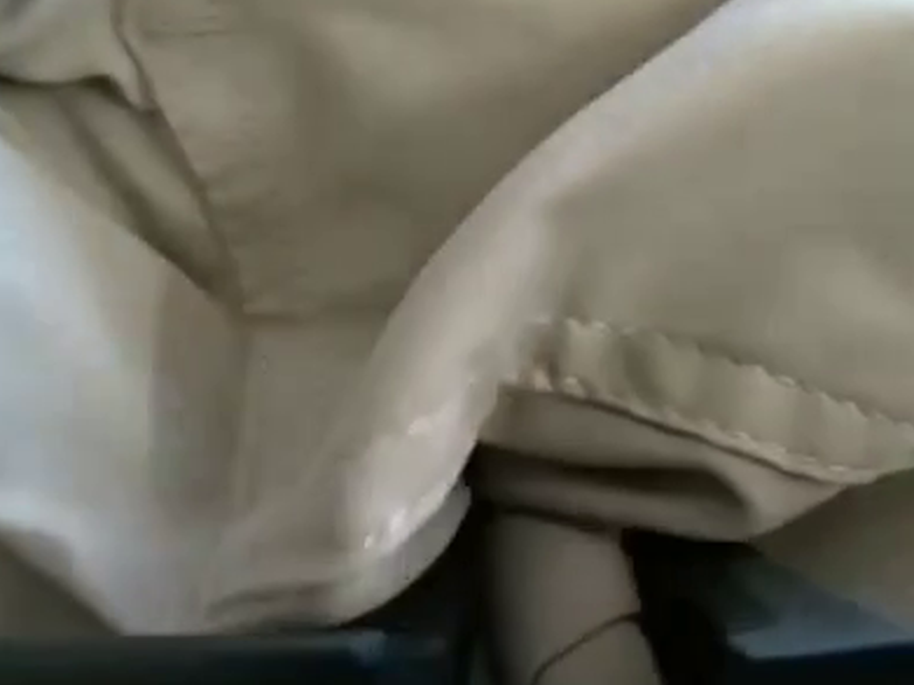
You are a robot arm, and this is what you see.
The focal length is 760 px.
I'm aiming for the stitched hem at 704,393: left or right from here?
Answer: For the stitched hem at 704,393, it's right.
whats the distance gripper tips -> the beige garment at 552,592
Measure in inches.
Answer: I estimate 1.1in.
